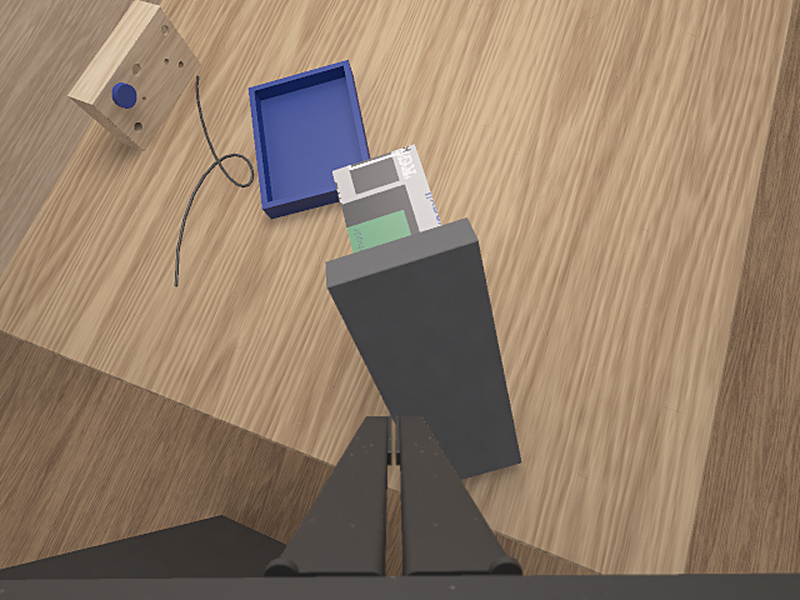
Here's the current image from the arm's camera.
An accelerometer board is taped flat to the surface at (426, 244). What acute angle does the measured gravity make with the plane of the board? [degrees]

About 60°

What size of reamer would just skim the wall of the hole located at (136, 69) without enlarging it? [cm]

About 1 centimeter

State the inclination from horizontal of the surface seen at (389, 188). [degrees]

About 0°

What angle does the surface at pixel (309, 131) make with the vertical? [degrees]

About 90°

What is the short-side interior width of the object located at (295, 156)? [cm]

About 10 centimeters

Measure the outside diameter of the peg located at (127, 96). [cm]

About 2 centimeters

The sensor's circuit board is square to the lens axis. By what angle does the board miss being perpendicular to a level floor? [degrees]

About 71°

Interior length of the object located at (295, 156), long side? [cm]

About 13 centimeters

